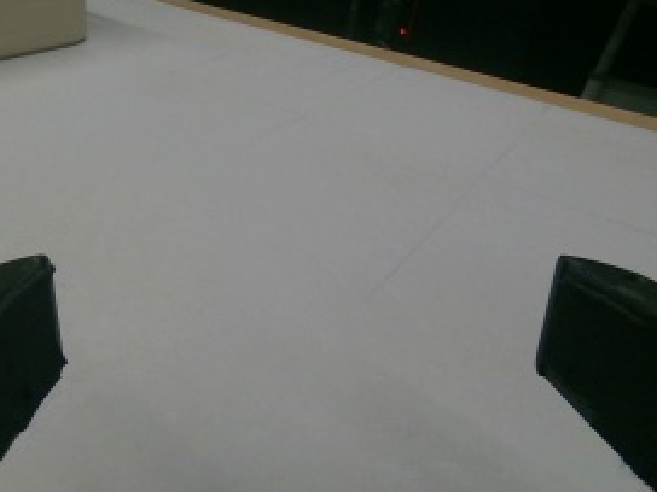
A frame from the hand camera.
ok so the spot at (329, 469) and the spot at (489, 34), which one is further away from the camera in this shot
A) the spot at (329, 469)
B) the spot at (489, 34)
B)

ok so the spot at (73, 8) and the spot at (404, 435), which one is further away from the camera in this shot
A) the spot at (404, 435)
B) the spot at (73, 8)
B)

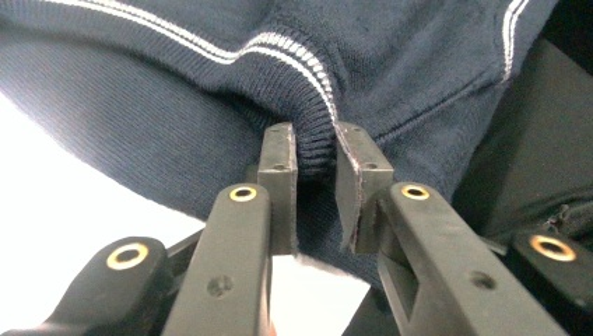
ok so the spot at (245, 105) and the garment at pixel (390, 63), which one is further away from the camera in this shot
A) the spot at (245, 105)
B) the garment at pixel (390, 63)
B)

ok so the spot at (60, 144) and the spot at (281, 216), which one is further away from the camera in this shot
A) the spot at (60, 144)
B) the spot at (281, 216)
A)

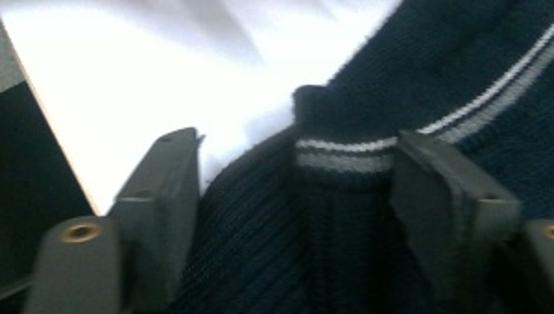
ok so the spot at (390, 52) and the ribbed hem at pixel (316, 252), which one is further away from the camera in this shot
A) the spot at (390, 52)
B) the ribbed hem at pixel (316, 252)
A)

ok so the spot at (93, 144) and the spot at (322, 21), which one is further away from the camera in this shot
A) the spot at (322, 21)
B) the spot at (93, 144)
A)

